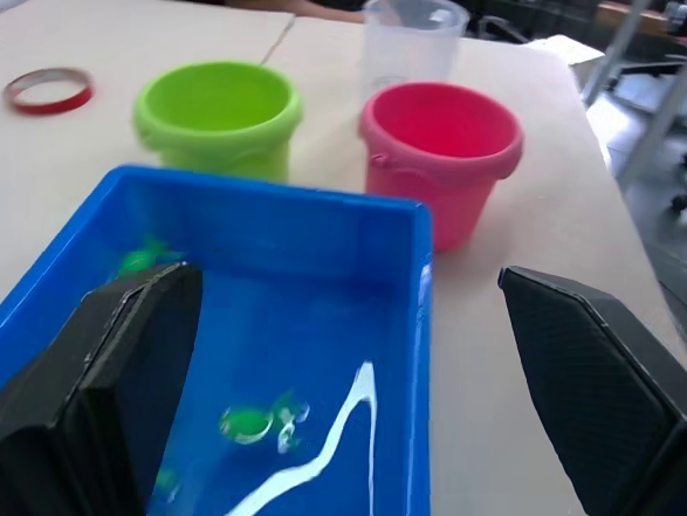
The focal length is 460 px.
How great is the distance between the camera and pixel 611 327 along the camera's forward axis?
67 mm

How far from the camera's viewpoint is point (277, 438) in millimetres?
225

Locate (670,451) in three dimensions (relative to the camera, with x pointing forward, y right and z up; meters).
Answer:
(0.056, 0.040, -0.024)

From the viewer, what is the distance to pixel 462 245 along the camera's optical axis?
358 mm

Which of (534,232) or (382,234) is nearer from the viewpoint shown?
(382,234)

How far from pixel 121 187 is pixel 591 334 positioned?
0.271 m

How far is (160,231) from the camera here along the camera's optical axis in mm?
293

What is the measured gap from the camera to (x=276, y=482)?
0.212m

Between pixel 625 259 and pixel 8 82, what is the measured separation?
2.144ft

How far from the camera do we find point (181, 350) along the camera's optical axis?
83mm

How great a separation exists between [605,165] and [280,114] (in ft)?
1.134

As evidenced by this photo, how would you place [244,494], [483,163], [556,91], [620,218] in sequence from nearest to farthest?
[244,494]
[483,163]
[620,218]
[556,91]

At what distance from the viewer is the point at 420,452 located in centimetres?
16.9

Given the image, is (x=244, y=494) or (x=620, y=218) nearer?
(x=244, y=494)

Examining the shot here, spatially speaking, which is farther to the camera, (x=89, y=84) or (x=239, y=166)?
(x=89, y=84)

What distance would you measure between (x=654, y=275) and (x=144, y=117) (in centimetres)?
38.9

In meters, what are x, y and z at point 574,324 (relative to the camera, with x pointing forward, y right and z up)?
(0.073, 0.037, -0.011)

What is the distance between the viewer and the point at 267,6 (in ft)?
2.791

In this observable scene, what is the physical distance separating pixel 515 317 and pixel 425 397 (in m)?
0.101

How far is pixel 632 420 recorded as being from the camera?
61mm

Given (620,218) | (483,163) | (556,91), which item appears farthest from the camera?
(556,91)

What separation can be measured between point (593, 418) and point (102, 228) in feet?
0.857

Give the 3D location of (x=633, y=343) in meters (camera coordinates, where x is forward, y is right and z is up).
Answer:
(0.065, 0.041, -0.012)
